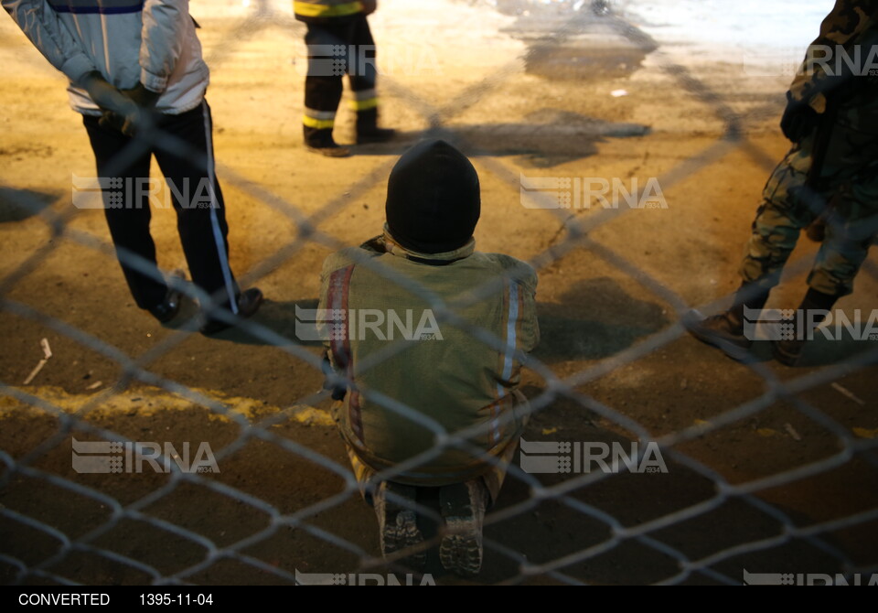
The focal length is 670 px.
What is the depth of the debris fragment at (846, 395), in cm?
269.5
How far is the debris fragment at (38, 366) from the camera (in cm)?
281.4
